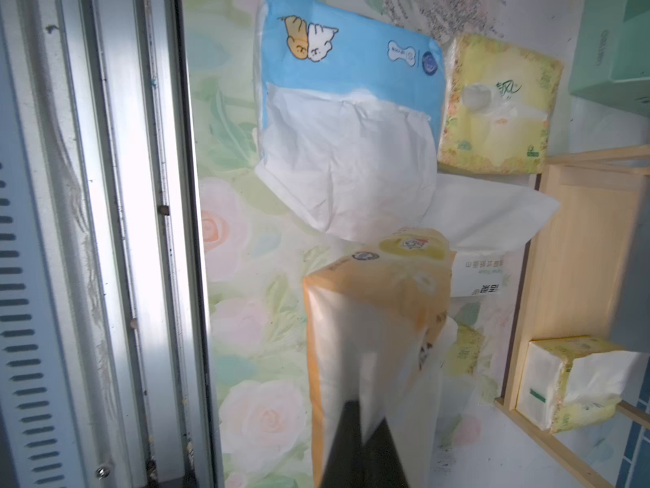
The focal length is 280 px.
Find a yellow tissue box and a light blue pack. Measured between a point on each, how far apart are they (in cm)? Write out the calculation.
Yellow tissue box: at (503, 79), depth ~ 24.2 cm
Light blue pack: at (328, 50), depth ~ 18.5 cm
Gap across the image ~ 14.9 cm
Depth gap = 24.2 - 18.5 = 5.7 cm
Distance = sqrt(gap across the image**2 + depth gap**2) = sqrt(14.9**2 + 5.7**2) = 16.0 cm
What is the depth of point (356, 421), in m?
0.081
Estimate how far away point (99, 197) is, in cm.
20.3
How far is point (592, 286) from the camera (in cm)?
37.5
